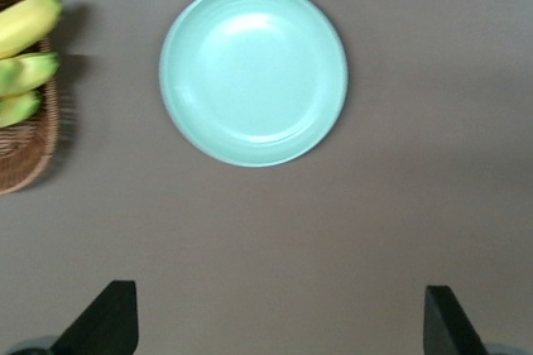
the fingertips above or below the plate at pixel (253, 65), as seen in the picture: Below.
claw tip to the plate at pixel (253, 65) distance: 40.5 cm.
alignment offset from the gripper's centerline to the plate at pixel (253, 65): Left 5.6 cm, up 9.8 cm.
